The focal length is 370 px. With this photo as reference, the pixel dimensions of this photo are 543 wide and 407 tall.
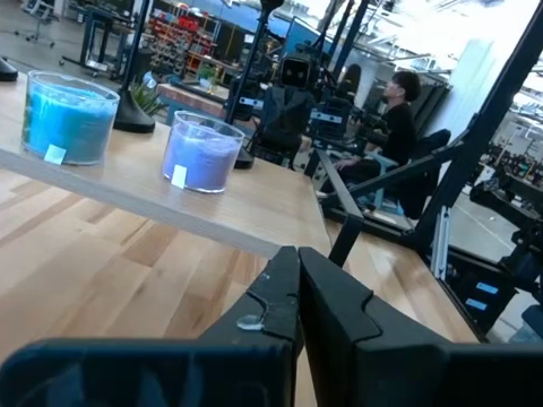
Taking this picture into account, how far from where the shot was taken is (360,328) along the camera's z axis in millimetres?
62

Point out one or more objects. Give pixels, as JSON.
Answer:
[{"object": "person", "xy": [403, 107]}]

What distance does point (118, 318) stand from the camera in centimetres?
31.5

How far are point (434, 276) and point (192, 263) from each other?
0.414m

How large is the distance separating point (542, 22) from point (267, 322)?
2.617ft

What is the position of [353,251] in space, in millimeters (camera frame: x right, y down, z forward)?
(128, 75, 576)

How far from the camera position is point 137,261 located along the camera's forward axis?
401mm

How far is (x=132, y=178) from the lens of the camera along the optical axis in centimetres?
24.4

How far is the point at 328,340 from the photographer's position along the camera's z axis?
0.072 metres

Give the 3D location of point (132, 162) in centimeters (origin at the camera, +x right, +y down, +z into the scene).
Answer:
(-10.3, -3.1, 27.1)

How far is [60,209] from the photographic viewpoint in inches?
17.20

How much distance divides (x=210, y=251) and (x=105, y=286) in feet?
0.493

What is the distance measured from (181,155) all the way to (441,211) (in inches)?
24.71

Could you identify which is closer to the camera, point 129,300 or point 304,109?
point 129,300

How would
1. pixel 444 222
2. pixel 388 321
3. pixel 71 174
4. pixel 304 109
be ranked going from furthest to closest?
pixel 444 222, pixel 304 109, pixel 71 174, pixel 388 321

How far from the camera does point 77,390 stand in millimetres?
36

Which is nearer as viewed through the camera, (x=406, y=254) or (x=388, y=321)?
(x=388, y=321)

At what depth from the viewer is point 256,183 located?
33.5 cm
